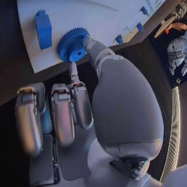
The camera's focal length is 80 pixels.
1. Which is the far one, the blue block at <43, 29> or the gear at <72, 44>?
The gear
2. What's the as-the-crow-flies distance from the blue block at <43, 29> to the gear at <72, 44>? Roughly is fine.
Approx. 61 millimeters
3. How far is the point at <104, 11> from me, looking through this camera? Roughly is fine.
Approx. 90 millimeters
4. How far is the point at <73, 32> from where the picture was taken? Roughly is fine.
Approx. 92 millimeters
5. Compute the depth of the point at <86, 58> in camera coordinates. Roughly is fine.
Approx. 224 millimeters
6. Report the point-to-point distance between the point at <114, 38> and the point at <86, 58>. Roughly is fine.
Approx. 102 millimeters
